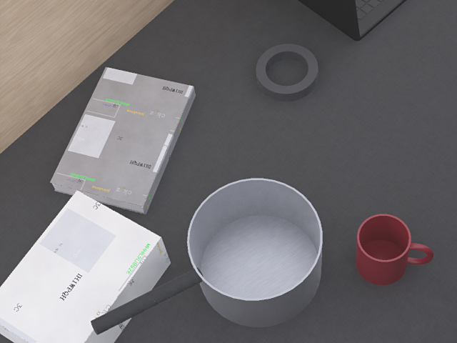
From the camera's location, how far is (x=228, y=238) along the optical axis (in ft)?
4.768

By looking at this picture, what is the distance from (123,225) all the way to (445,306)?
50.4 centimetres

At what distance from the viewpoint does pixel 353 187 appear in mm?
1482

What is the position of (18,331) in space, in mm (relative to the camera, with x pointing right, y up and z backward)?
(-305, -233, -1309)

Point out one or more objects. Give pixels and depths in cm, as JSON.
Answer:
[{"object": "pot", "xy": [245, 256], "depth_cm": 143.4}]

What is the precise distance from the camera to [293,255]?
142.7 cm

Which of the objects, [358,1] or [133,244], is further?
[358,1]

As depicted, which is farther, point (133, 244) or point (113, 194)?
point (113, 194)

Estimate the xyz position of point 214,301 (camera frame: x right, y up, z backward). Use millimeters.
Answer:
(-21, -194, -1349)

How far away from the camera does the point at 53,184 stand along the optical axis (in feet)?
4.978

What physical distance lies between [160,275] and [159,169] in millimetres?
186

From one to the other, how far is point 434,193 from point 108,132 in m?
0.557

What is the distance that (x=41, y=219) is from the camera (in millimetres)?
1510

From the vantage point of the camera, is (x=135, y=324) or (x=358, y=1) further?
(x=358, y=1)

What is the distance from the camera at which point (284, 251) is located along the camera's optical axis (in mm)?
1431

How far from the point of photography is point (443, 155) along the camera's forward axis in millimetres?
1496

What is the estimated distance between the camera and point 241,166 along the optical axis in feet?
4.997

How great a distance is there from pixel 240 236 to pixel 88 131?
330 mm
